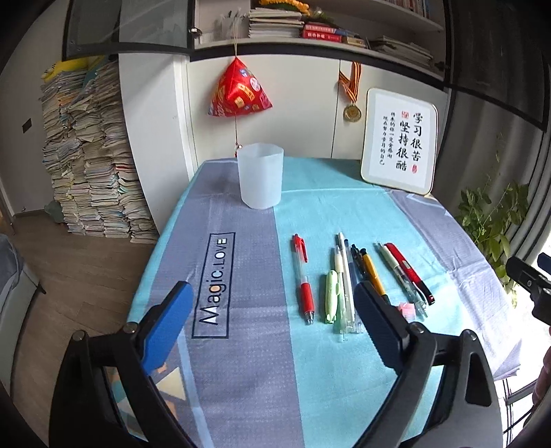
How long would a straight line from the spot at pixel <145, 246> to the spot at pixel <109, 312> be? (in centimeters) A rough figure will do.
roughly 42 cm
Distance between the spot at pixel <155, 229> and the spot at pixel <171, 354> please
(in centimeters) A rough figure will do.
Around 96 cm, point to point.
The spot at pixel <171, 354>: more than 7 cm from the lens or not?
yep
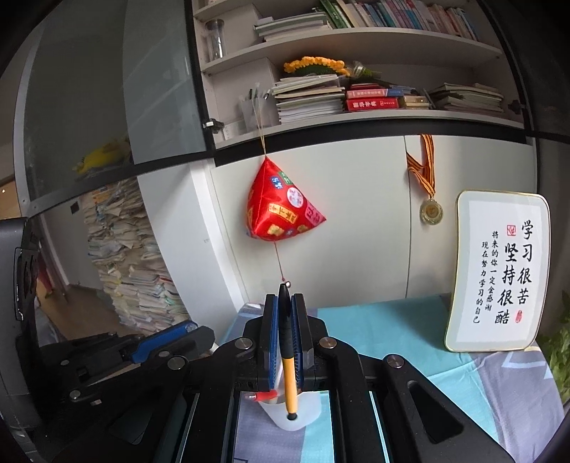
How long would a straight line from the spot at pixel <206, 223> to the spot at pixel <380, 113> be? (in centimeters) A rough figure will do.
roughly 54 cm
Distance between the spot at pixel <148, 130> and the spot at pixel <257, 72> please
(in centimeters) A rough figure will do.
Around 37 cm, point to point.
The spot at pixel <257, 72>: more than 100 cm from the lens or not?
nope
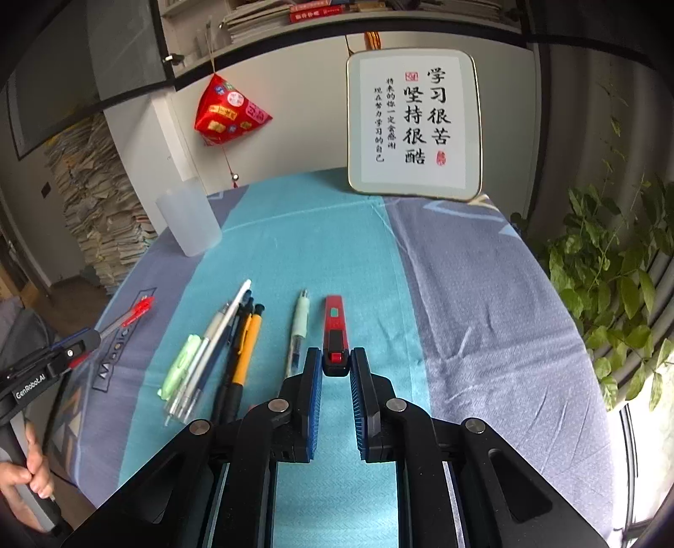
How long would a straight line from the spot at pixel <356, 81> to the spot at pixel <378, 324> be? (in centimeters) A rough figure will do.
roughly 35 cm
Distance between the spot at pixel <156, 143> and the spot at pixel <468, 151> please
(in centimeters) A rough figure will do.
Around 79 cm, point to point.
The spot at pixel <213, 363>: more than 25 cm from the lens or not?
nope
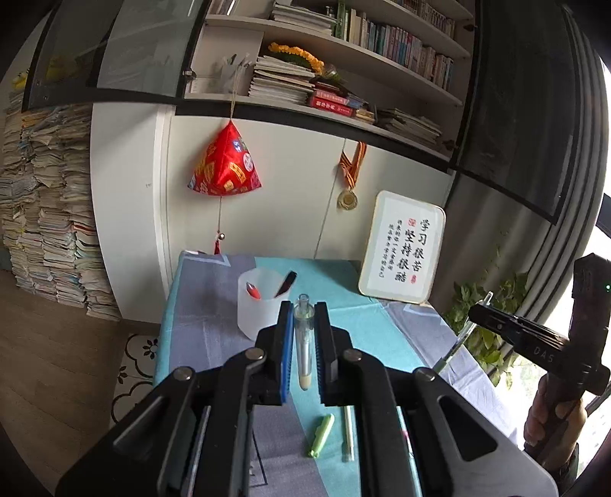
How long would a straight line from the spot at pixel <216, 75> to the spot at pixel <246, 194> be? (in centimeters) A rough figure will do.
roughly 40 cm
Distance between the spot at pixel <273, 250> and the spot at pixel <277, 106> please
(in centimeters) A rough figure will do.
Around 47 cm, point to point.
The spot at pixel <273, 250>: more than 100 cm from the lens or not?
nope
